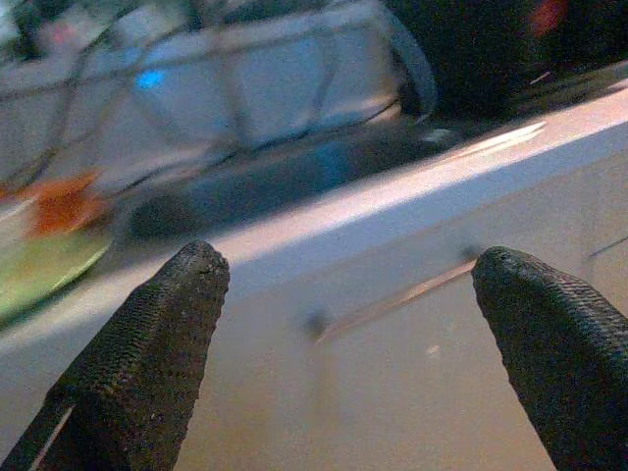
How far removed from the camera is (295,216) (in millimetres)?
367

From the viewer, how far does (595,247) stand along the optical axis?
19.17 inches

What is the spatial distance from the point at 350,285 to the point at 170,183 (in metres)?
0.459

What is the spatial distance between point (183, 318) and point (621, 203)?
0.576m

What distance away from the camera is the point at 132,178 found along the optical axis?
2.324 feet

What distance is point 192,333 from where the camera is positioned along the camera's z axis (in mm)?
80

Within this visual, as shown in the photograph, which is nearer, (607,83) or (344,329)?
(344,329)

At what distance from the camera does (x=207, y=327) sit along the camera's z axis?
3.50 inches

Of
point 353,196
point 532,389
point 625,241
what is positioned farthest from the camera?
point 625,241

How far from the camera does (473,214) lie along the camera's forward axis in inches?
14.77

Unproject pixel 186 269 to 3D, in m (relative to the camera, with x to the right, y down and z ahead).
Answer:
(-0.027, 0.007, 0.084)

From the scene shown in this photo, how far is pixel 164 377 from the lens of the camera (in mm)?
68

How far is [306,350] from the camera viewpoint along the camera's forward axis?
346 millimetres

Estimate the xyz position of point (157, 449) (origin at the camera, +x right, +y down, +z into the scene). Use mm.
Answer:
(-26, 35, 66)

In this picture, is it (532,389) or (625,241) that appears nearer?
(532,389)

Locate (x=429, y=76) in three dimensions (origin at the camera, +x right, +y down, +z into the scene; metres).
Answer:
(0.187, -0.267, 0.644)

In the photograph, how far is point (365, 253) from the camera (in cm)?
33.7

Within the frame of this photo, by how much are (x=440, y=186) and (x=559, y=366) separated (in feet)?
0.996

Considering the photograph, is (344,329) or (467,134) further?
(467,134)

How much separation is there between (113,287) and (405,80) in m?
0.596

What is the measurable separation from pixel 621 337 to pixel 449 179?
0.329m

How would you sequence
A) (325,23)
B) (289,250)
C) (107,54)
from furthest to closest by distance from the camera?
(325,23), (107,54), (289,250)

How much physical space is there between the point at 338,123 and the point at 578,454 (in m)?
0.823
